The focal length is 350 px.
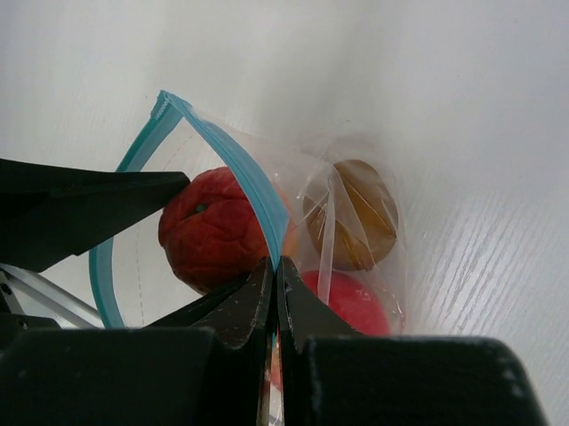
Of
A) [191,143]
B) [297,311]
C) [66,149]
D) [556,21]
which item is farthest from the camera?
[66,149]

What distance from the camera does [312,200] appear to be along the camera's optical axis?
0.788 feet

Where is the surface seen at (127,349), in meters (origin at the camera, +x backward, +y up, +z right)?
(-0.033, -0.013, -0.015)

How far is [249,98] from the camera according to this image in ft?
0.87

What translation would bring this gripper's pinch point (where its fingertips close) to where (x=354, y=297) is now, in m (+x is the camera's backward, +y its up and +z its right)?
(-0.076, -0.033, 0.049)

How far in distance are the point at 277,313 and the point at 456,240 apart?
0.18 meters

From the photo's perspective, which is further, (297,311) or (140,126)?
(140,126)

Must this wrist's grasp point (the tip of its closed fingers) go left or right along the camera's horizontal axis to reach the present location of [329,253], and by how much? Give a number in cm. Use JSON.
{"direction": "right", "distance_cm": 3.4}

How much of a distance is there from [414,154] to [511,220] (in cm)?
7.3

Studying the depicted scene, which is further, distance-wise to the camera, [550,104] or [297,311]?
[550,104]

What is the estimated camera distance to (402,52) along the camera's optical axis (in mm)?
232

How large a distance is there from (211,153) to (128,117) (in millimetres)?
87

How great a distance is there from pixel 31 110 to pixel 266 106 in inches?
9.51

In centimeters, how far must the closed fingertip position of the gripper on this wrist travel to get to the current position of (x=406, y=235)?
12.4

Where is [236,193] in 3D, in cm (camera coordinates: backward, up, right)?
(-15.0, 1.0, -2.0)

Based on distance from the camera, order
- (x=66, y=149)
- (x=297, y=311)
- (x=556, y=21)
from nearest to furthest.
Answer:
(x=297, y=311) < (x=556, y=21) < (x=66, y=149)

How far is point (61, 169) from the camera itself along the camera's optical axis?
12.5 centimetres

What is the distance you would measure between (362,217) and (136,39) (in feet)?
0.79

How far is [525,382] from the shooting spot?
32 millimetres

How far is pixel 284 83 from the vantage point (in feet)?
0.84

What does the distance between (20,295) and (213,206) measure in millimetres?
323

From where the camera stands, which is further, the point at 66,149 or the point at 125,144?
the point at 66,149

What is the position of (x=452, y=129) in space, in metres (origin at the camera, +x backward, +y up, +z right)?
(-0.225, 0.057, 0.109)

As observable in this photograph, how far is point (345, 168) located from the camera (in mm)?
242

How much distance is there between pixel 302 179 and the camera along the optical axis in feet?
0.81

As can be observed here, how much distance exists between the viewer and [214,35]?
271mm

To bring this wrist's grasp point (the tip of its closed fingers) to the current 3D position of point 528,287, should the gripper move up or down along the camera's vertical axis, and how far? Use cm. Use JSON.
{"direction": "down", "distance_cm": 2.5}
